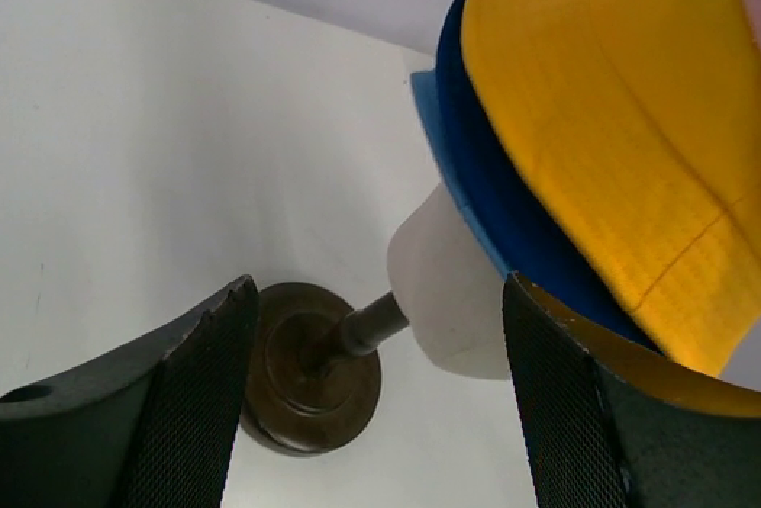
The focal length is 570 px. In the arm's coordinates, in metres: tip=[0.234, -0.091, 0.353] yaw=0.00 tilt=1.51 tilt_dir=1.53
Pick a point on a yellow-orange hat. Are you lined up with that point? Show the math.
Yellow-orange hat: pixel (626, 109)
Spot straight below the gripper: (101, 488)
Error right in the picture ≈ 0.077 m
Error up in the picture ≈ 0.074 m
Picture right, in the arm's axes = (cos(yaw), sin(yaw)) = (cos(0.00), sin(0.00)) = (1.000, 0.000)
Picture up, in the arm's axes = (-sin(yaw), cos(yaw)) = (0.000, 1.000)
Move = error right * picture right + error up * picture up = 0.077 * (1.000, 0.000) + 0.074 * (0.000, 1.000) = (0.077, 0.074) m
Target = tip + move = (0.234, -0.091) + (0.077, 0.074) = (0.311, -0.017) m
Length of the move = sqrt(0.077^2 + 0.074^2) = 0.107 m
Lined up (within 0.02 m)? 0.107 >= 0.02, so no
